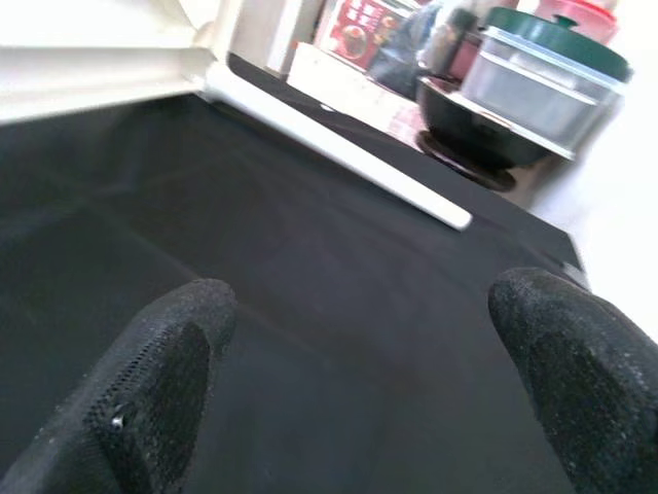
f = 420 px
For this image, determine the depth of the black bowl at (473, 134).
866 mm.

The lidded grey container at (545, 61) nearer to the lens than the spot at (361, 333)?
No.

Which is nearer to us in this shot, the spot at (638, 447) or the spot at (509, 65)?
The spot at (638, 447).

Guess how far the spot at (255, 343) is from the lens.
262 mm.

What's the camera depth reading for the spot at (194, 323)?
79 mm.

I need the actual distance from the spot at (441, 259) to the lidded grey container at (545, 61), not the on-screen one.
558 mm.

Estimate how far from the lens the spot at (160, 145) is.
402 mm.

how far away is the spot at (441, 259) from the camera in this shot
456 mm.

